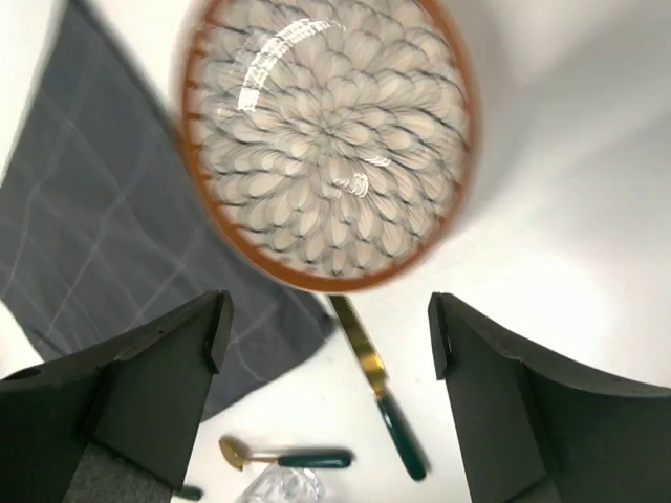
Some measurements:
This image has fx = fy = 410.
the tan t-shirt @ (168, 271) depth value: no tan t-shirt in this image
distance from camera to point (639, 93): 0.200m
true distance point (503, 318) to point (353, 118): 0.162m
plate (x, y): (325, 136)
